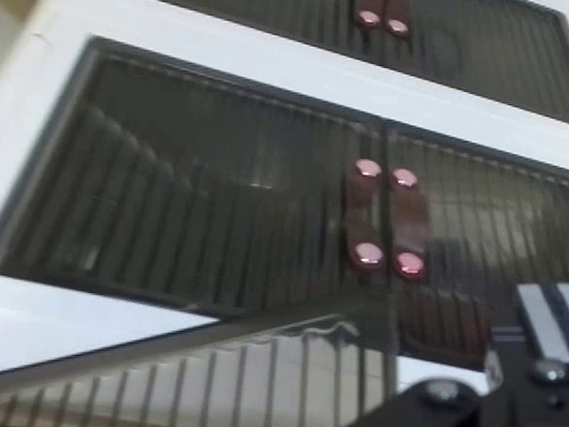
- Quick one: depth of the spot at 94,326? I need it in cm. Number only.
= 35.7
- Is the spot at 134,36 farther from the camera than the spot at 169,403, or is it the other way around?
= spot at 134,36
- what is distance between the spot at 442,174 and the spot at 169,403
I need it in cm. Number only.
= 25.3
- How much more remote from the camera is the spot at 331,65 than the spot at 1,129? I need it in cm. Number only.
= 12.8
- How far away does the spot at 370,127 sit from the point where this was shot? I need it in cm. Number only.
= 52.2
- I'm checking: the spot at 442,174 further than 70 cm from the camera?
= no
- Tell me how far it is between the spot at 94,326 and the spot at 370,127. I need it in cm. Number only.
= 24.5
